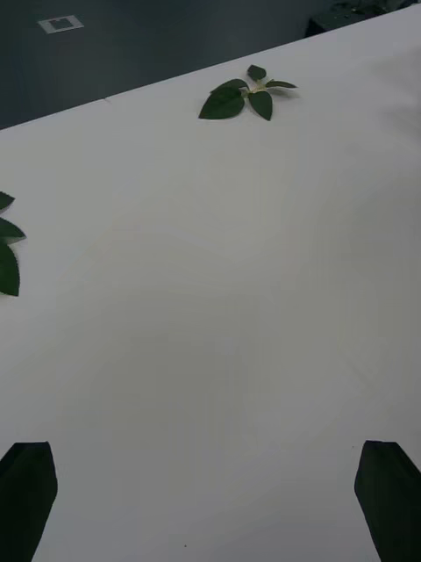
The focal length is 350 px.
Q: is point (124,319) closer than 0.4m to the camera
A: Yes.
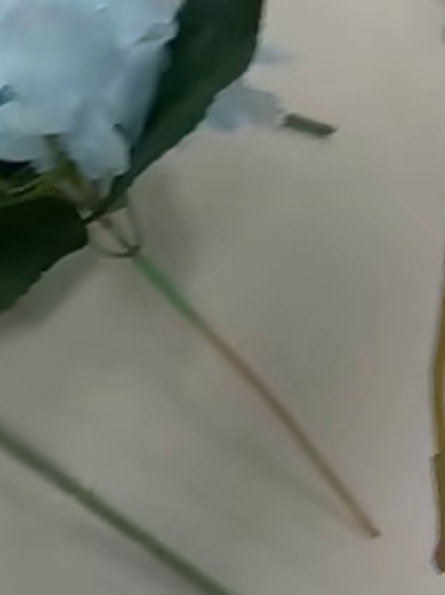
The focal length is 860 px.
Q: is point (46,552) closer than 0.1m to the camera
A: No.
